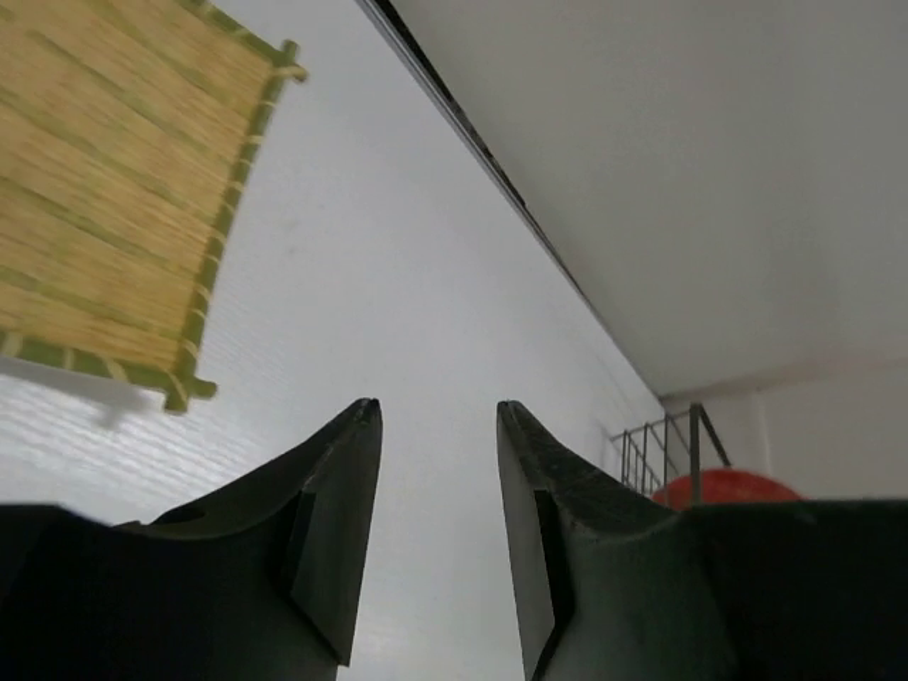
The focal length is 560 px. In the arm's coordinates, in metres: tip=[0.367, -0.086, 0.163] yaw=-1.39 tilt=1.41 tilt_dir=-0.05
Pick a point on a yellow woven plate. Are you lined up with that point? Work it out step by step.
Yellow woven plate: at (136, 102)
Going straight down, the gripper lands at: (148, 472)
Error right in the picture: about -0.048 m
Error up in the picture: about 0.158 m
Picture right, in the arm's axes = (cos(yaw), sin(yaw)) = (cos(-1.39), sin(-1.39)) = (0.180, -0.984)
Picture up, in the arm's axes = (-sin(yaw), cos(yaw)) = (0.984, 0.180)
Move = error right * picture right + error up * picture up = -0.048 * (0.180, -0.984) + 0.158 * (0.984, 0.180) = (0.147, 0.076) m
New position = tip + move = (0.367, -0.086) + (0.147, 0.076) = (0.514, -0.010) m
Length of the move = sqrt(0.147^2 + 0.076^2) = 0.165 m
Lined up (within 0.02 m)? 0.165 >= 0.02, so no
